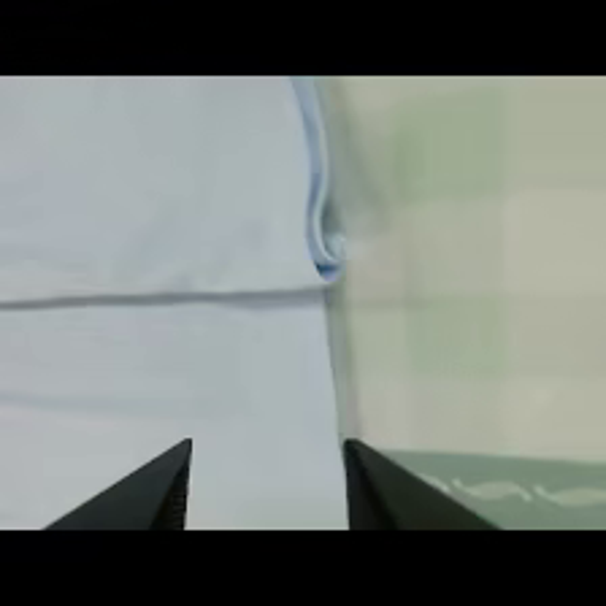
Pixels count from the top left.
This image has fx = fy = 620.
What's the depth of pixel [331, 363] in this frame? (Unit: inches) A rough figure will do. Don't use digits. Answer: Twelve inches
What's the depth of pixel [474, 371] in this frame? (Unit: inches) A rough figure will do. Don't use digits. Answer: Eleven inches
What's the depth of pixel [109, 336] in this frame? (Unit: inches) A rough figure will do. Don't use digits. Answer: Fourteen inches
